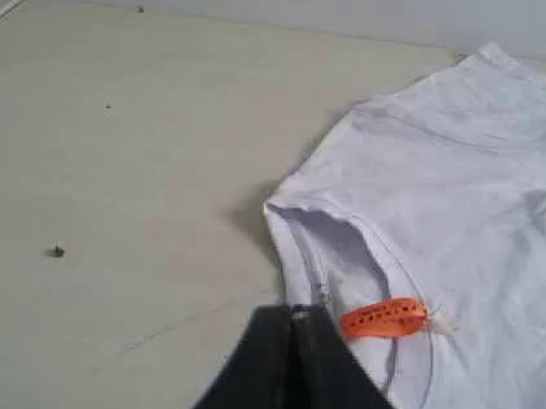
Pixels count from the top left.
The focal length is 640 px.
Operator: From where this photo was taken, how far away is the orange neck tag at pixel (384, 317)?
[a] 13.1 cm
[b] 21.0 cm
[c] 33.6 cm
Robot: [c] 33.6 cm
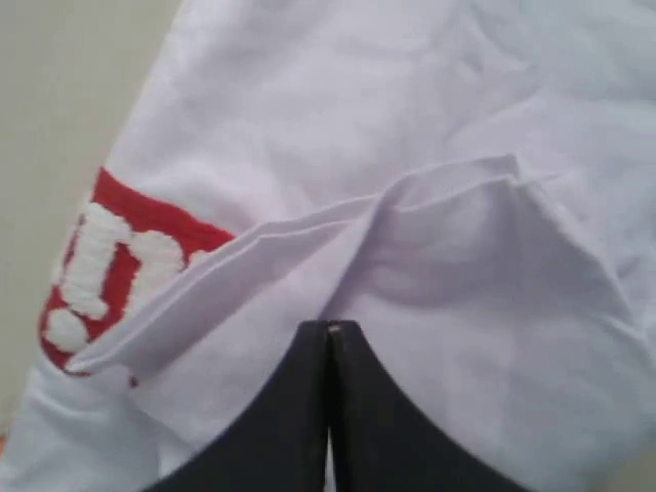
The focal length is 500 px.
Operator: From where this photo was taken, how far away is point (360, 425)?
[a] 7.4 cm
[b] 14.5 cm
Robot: [a] 7.4 cm
